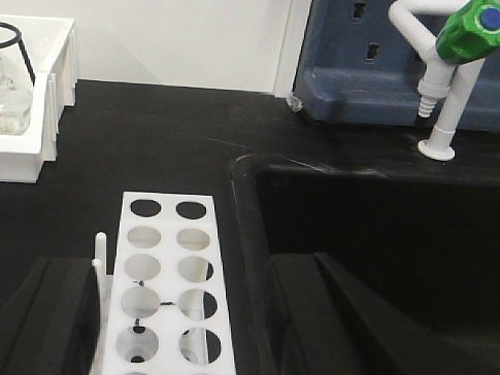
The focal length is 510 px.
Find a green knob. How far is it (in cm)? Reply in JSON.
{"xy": [477, 28], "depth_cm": 37.4}
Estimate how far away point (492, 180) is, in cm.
62.5
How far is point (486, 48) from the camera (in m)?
0.376
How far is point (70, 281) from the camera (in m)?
0.104
